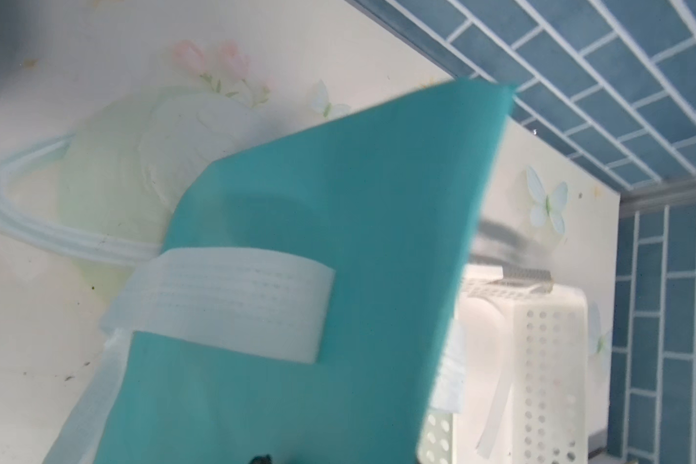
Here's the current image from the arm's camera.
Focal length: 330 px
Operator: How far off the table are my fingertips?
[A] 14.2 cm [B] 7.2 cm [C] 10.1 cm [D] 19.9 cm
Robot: D
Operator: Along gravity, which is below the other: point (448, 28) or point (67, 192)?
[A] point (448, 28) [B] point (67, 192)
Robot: B
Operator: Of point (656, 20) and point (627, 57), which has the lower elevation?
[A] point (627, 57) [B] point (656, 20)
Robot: A
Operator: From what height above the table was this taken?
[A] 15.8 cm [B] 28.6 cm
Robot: B
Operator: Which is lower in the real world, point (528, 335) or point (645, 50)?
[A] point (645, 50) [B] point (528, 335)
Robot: B
